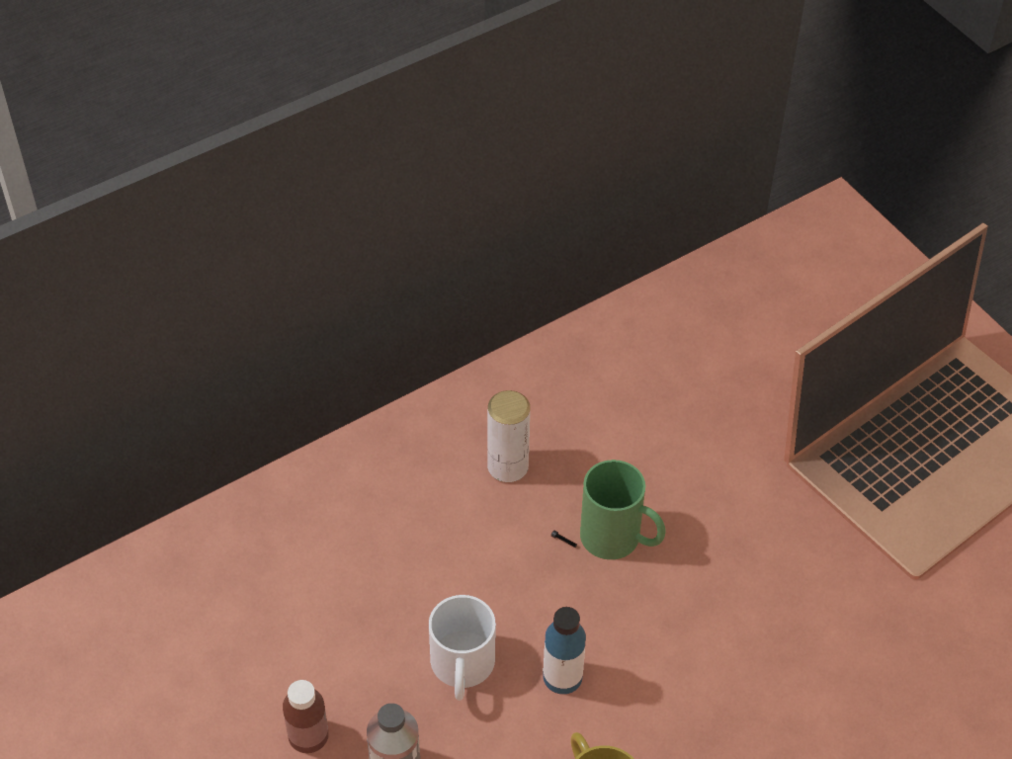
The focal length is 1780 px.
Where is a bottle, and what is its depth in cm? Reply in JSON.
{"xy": [392, 734], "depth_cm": 196.5}
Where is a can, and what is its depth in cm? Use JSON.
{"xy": [508, 436], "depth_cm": 222.0}
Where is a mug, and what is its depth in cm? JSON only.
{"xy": [615, 525], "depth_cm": 217.2}
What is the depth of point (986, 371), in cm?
241.0
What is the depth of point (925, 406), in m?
2.370
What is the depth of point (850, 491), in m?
2.286
